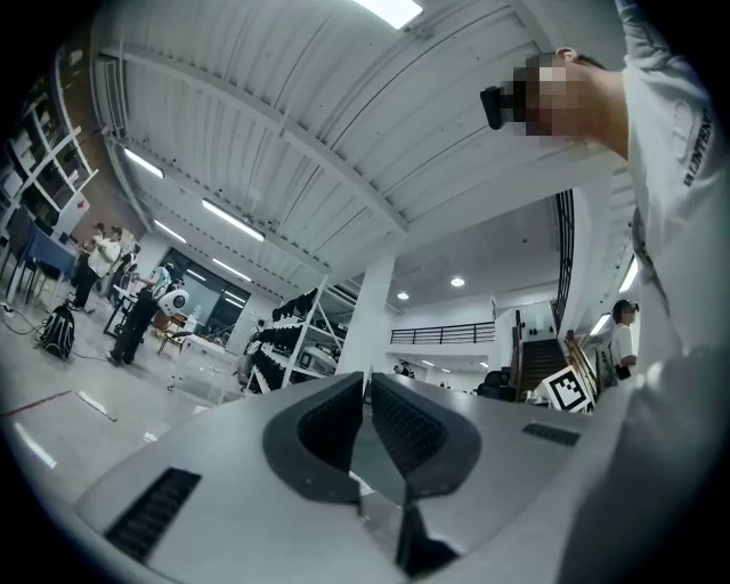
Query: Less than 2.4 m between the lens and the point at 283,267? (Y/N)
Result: N
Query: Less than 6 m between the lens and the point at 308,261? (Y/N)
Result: Y
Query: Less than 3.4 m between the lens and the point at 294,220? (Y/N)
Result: Y
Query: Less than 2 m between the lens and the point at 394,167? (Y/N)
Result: Y
